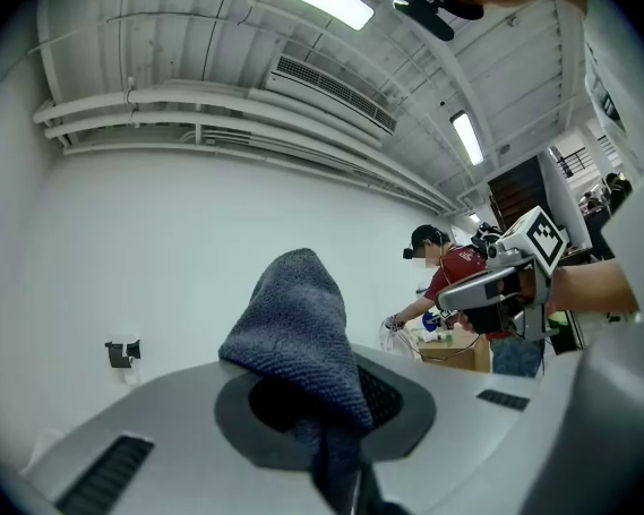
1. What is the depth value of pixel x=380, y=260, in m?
1.83 metres
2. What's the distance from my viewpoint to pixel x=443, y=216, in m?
3.86 metres
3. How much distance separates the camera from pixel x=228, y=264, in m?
1.01 metres
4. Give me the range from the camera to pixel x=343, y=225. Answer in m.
1.69 metres
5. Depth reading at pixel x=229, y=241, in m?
1.06 metres
